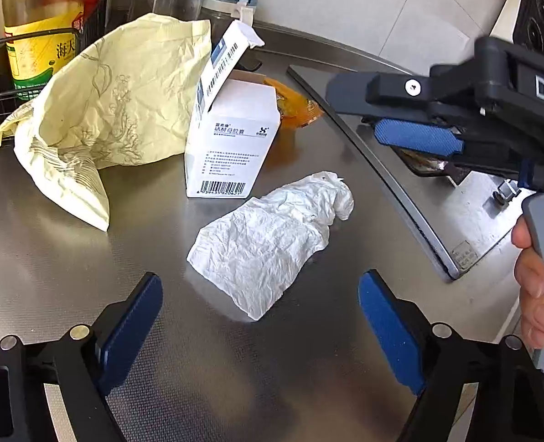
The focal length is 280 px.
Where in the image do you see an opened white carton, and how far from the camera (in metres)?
[231,138], 0.156 metres

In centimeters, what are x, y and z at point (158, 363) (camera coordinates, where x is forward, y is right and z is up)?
(12.0, -5.6, -7.3)

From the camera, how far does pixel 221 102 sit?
0.139 metres

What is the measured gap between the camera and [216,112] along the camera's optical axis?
140 mm

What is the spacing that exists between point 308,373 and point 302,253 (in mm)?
77

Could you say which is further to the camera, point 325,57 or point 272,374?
point 325,57

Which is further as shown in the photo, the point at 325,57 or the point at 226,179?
the point at 325,57

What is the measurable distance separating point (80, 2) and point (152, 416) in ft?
0.872

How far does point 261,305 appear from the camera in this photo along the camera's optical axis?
15.4 centimetres

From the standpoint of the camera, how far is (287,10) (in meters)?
0.422

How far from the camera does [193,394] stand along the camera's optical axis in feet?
0.380

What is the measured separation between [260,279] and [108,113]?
14.1 centimetres

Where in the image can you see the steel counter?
(12, 261)

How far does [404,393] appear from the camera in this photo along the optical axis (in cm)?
14.6

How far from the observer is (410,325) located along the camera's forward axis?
0.078m

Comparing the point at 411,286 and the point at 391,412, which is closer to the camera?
the point at 391,412

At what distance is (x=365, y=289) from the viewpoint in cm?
11.0

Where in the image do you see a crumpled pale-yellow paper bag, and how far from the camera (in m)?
(112, 111), 0.150 m

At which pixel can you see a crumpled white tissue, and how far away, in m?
(277, 243), 0.174 m

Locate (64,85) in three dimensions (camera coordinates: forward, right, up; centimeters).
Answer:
(10.4, -10.9, 6.9)

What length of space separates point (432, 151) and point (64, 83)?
218 millimetres
